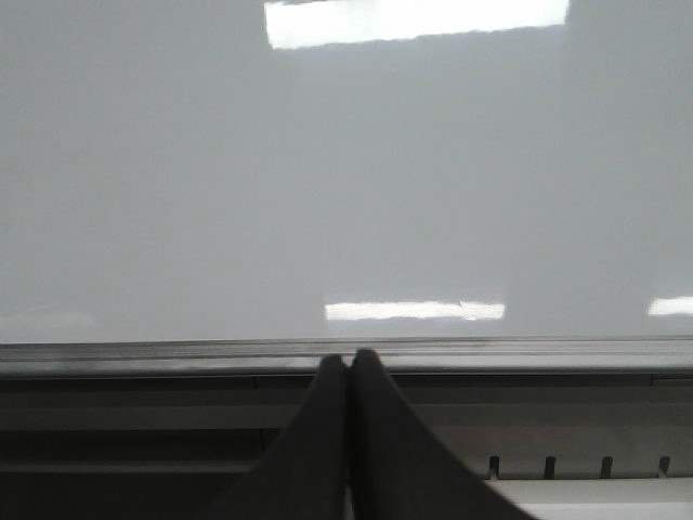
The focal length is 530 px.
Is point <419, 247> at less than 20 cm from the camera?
nope
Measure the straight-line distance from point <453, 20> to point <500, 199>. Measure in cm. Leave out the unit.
11.1
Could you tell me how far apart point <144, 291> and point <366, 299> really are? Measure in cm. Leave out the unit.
13.9
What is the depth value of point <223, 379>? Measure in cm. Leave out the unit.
32.3
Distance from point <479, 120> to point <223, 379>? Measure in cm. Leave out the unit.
22.0
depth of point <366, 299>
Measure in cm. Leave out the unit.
32.1
